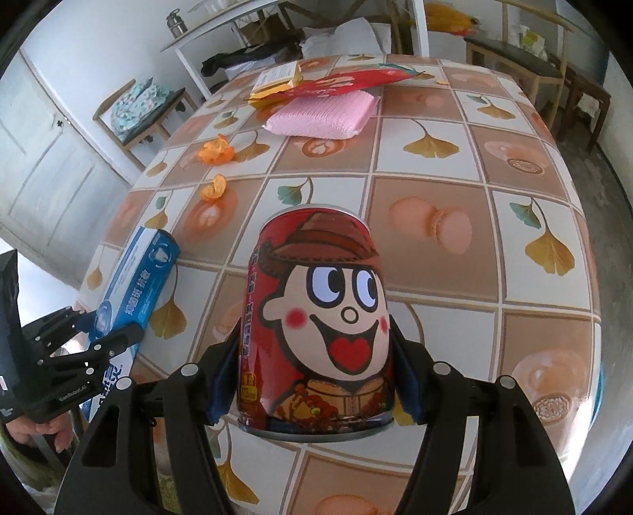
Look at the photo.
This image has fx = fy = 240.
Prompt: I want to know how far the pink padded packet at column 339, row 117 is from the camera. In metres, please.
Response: 0.198 metres

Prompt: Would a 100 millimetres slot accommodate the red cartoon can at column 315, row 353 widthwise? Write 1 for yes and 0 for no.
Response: 1

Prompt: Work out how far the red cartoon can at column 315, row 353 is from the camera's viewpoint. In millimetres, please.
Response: 73 millimetres

